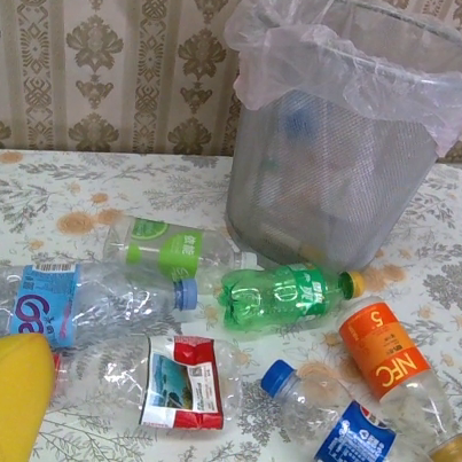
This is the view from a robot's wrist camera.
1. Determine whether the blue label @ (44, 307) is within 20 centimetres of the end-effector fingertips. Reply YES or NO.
NO
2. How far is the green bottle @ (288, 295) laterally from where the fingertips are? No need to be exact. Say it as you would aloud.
right two centimetres
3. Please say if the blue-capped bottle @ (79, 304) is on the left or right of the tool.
left
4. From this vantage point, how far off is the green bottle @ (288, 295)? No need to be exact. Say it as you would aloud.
forty-five centimetres
